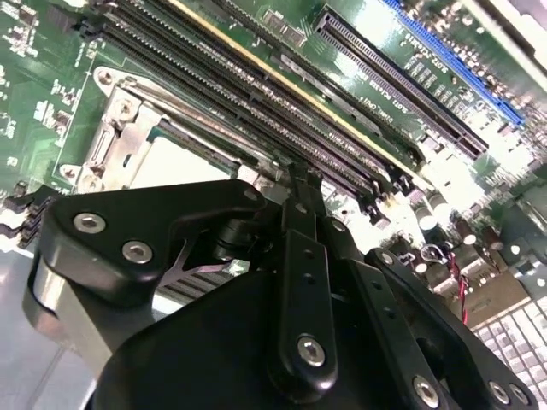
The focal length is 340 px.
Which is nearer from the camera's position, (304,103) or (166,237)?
(166,237)

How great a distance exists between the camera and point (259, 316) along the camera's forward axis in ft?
0.251

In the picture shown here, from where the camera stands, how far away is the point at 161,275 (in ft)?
0.241

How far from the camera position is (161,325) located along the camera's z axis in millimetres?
65

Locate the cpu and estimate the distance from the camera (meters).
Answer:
(175, 163), 0.153 meters

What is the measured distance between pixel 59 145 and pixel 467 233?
0.671 feet

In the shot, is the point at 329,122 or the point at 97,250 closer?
the point at 97,250

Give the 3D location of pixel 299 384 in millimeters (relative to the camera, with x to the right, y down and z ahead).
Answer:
(5, 32, 59)

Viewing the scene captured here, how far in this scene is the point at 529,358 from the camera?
148 mm

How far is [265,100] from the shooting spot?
140mm

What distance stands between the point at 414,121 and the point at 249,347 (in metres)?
0.121

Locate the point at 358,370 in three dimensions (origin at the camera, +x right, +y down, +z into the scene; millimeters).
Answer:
(19, 36, 72)

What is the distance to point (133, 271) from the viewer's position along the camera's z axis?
6.9 centimetres

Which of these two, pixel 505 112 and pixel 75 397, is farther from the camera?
pixel 75 397

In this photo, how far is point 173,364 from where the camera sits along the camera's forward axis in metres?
0.058

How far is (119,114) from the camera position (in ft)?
0.466

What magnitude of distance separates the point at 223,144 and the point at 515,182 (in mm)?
142

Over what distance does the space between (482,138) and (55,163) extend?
201 mm
